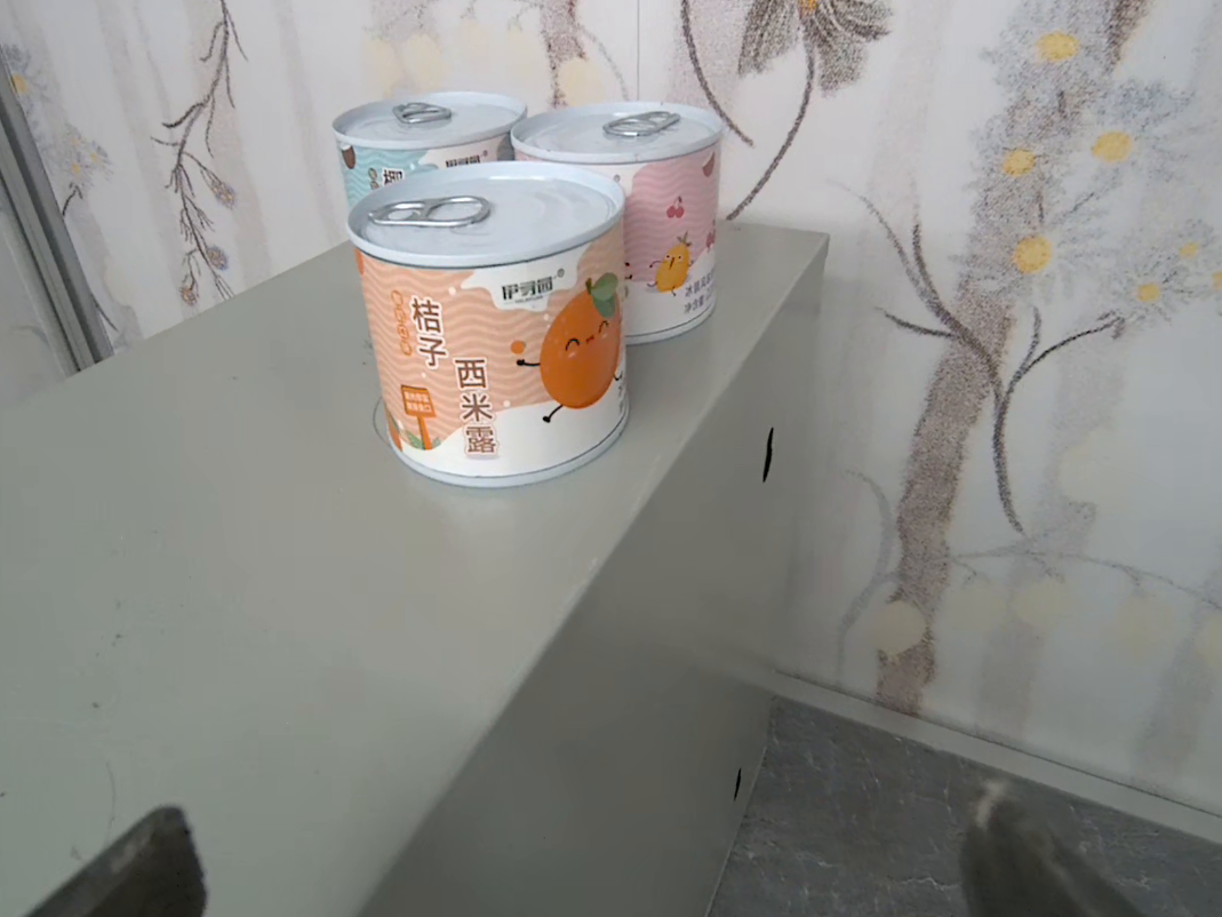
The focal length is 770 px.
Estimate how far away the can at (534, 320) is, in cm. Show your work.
Real size ≈ 6.7 cm
Edge pixels: (371, 338), (623, 311)
Apparent size = sqrt((623 - 371)^2 + (338 - 311)^2) = 253 px
Depth = focal length * real size / apparent size = 770 * 6.7 / 253 = 20.4 cm
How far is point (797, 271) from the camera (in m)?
0.324
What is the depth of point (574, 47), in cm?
48.1
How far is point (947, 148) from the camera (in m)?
0.421
